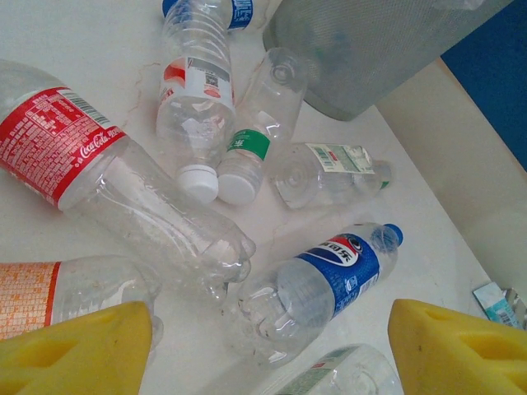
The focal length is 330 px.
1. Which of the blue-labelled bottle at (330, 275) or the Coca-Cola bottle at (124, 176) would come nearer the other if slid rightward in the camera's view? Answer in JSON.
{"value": "the Coca-Cola bottle"}
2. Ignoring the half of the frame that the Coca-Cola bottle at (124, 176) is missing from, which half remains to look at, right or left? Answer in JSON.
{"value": "left"}
